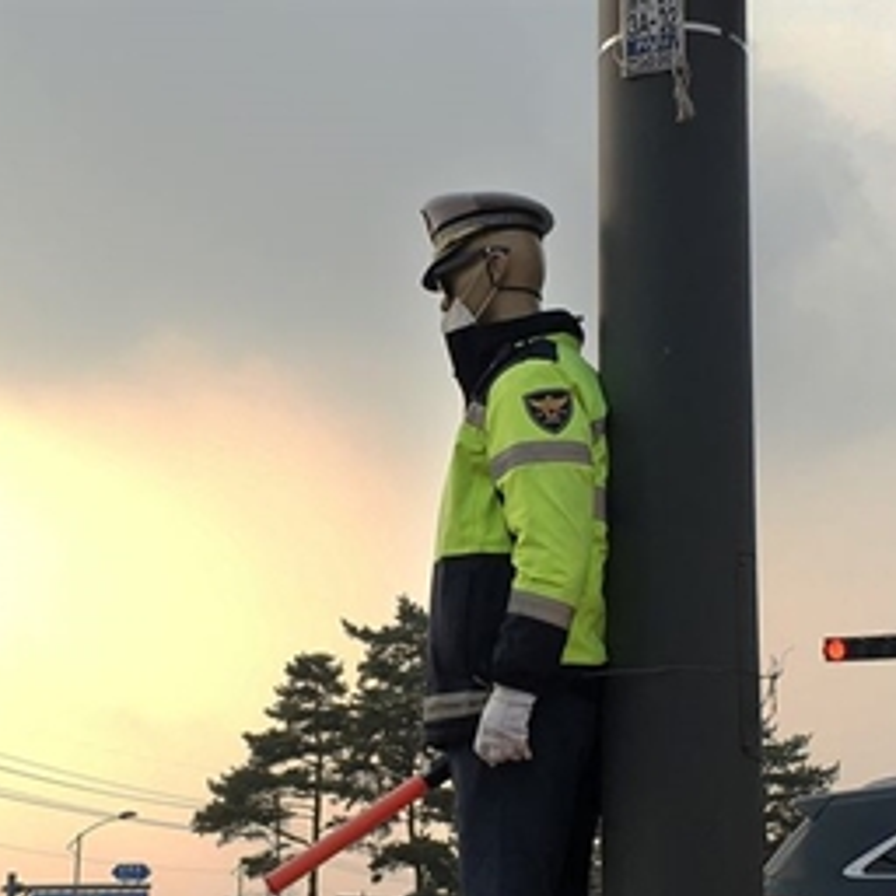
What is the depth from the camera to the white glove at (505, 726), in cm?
348.2
